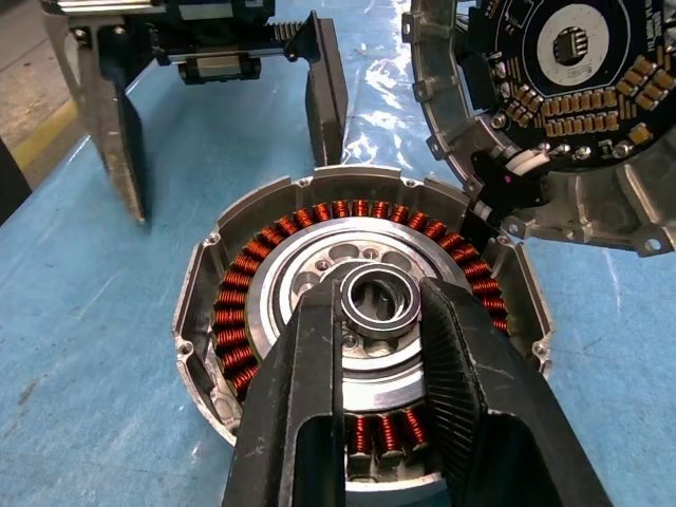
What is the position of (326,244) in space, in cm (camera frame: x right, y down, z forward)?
(-0.2, -0.3, 11.9)

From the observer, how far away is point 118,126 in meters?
0.15

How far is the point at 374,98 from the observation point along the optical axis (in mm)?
222

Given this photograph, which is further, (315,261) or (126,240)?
(126,240)

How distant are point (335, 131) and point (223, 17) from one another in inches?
2.44

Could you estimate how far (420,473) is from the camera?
0.08 metres

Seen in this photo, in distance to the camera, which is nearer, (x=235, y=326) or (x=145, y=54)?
(x=235, y=326)

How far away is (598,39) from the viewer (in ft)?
0.28

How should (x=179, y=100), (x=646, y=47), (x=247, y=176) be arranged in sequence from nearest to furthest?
(x=646, y=47) → (x=247, y=176) → (x=179, y=100)

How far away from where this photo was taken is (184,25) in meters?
0.16

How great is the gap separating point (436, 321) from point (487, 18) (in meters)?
0.08

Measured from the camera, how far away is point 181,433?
0.374 ft

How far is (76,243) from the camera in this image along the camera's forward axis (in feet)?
0.51

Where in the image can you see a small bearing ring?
[378,300]

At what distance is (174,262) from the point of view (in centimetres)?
15.0

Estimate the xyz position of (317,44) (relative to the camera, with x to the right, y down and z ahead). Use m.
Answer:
(-0.006, -0.081, 0.160)

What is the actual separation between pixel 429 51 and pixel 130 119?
0.12m

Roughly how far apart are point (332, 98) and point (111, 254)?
101 mm
